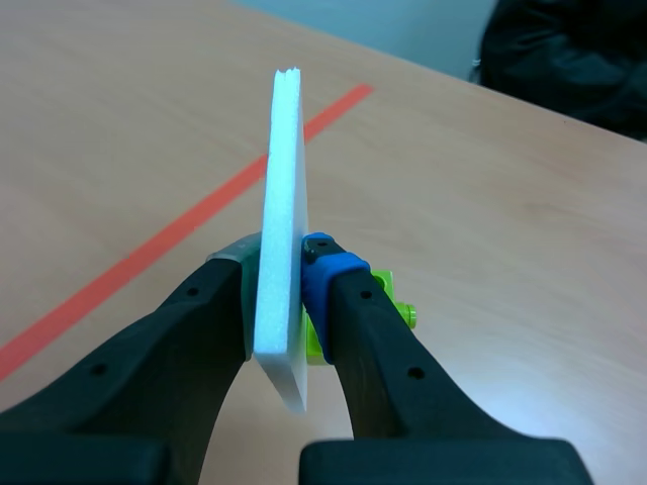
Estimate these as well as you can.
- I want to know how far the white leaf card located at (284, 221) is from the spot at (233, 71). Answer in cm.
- 45.6 centimetres
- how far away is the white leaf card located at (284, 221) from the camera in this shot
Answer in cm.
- 9.2 centimetres
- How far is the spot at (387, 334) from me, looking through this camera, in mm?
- 73 millimetres
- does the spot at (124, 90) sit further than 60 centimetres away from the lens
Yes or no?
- no
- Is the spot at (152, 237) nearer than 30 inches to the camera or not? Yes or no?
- yes
